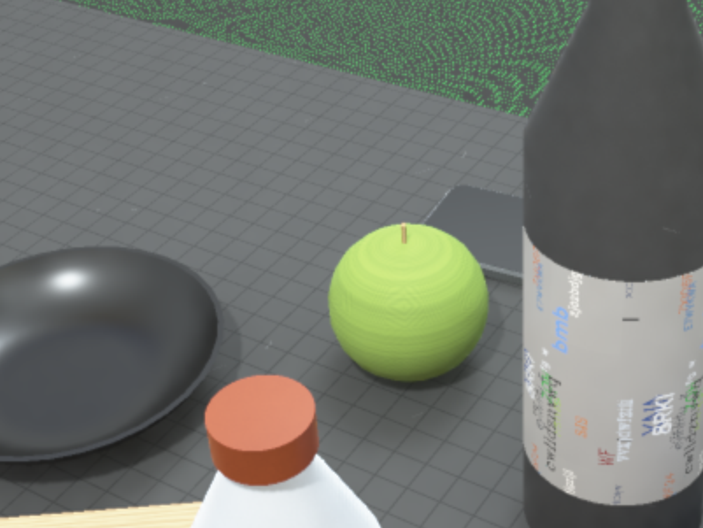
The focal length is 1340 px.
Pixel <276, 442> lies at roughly 14.0 in from the camera.
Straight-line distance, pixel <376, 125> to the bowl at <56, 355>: 10.7 in.
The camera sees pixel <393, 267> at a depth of 24.2 in.
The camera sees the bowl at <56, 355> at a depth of 27.0 in.
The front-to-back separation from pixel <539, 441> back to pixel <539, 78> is 67.0 in.
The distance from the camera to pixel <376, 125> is 33.6 in.
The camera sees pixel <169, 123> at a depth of 34.4 in.
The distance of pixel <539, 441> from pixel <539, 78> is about 69.3 in.
